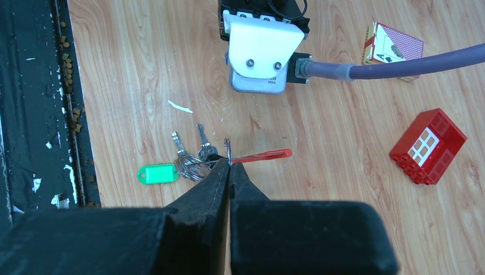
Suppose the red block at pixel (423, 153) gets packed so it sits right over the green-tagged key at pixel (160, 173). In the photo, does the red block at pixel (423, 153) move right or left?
left
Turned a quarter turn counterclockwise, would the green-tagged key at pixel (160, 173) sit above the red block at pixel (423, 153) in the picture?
no
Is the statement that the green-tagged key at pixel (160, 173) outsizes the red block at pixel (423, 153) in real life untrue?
yes
